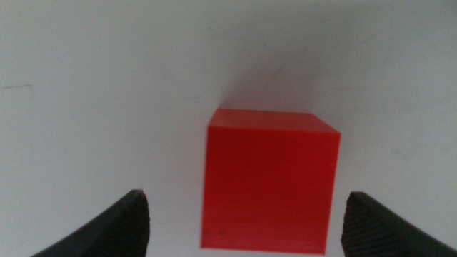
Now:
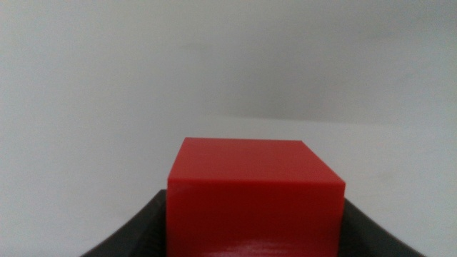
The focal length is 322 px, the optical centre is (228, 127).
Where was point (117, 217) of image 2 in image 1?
out of view
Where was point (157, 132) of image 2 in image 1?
out of view
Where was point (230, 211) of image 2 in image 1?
moved
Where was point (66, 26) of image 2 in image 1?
out of view
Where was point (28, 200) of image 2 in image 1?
out of view
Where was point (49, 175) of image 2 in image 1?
out of view
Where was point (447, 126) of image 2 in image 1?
hidden
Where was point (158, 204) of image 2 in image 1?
on the gripper
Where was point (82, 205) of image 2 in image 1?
out of view
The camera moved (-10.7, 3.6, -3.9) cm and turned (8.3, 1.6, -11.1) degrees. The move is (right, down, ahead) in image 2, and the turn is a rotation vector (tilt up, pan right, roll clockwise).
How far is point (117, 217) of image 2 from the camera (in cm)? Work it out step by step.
Same point in image 1: out of view, so can't triangulate
Estimated depth ≈ 20.9 cm
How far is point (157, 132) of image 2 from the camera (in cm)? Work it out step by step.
Same point in image 1: out of view, so can't triangulate
Estimated depth ≈ 20.9 cm
